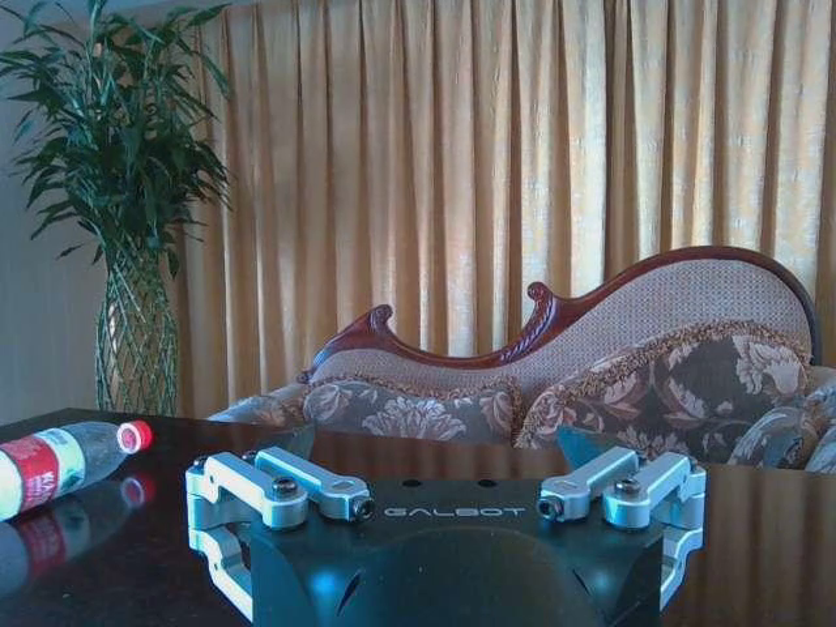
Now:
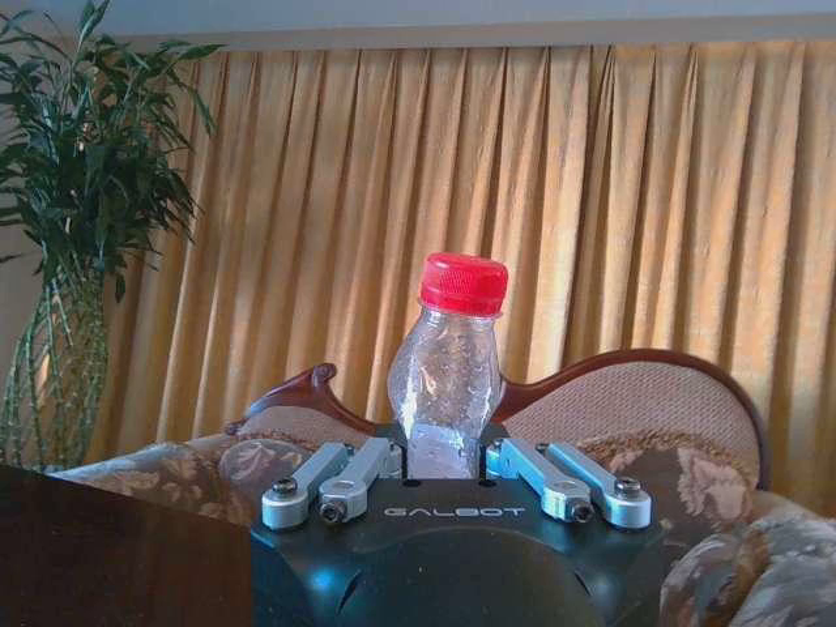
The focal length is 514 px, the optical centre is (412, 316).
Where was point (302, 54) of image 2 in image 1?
[301, 0]
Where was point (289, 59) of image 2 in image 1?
[289, 7]
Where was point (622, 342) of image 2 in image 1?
[662, 244]
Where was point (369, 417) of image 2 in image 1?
[425, 350]
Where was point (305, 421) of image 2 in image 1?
[371, 360]
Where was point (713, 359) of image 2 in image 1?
[756, 248]
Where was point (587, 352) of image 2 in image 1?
[628, 258]
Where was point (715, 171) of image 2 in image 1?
[744, 55]
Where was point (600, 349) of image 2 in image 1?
[640, 254]
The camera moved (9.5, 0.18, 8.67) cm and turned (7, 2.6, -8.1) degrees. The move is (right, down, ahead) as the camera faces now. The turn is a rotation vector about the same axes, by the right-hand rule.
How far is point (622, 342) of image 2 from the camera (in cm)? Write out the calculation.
Same point in image 1: (662, 244)
Lens distortion: small
Corrected for the turn = (662, 244) rotated by (-7, -2.6, 8.1) degrees = (636, 341)
Disparity in x = 636 − 622 = 14 px
Pixels from centre = 636 − 412 = 224 px
Depth = (focal length × move right − pixels from centre × move ahead) ÷ disparity = (514 × 9.5 − 224 × 8.67) ÷ 14 = (4883 − 1942.08) ÷ 14 = 2940.92 ÷ 14 = 210.1 cm
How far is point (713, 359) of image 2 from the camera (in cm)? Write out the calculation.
Same point in image 1: (756, 248)
Lens distortion: small
Corrected for the turn = (756, 248) rotated by (-7, -2.6, 8.1) degrees = (724, 358)
Disparity in x = 724 − 713 = 11 px
Pixels from centre = 724 − 412 = 312 px
Depth = (focal length × move right − pixels from centre × move ahead) ÷ disparity = (514 × 9.5 − 312 × 8.67) ÷ 11 = (4883 − 2705.04) ÷ 11 = 2177.96 ÷ 11 = 198.0 cm
